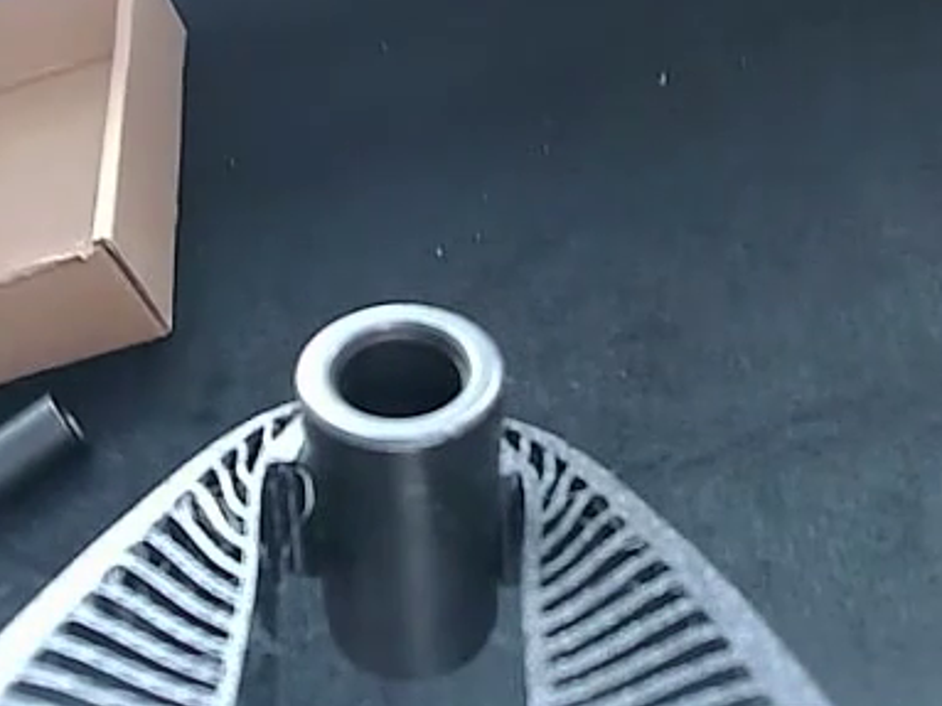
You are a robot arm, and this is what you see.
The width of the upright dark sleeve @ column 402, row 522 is 1.9 cm.
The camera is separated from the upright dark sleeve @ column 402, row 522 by 10.7 cm.
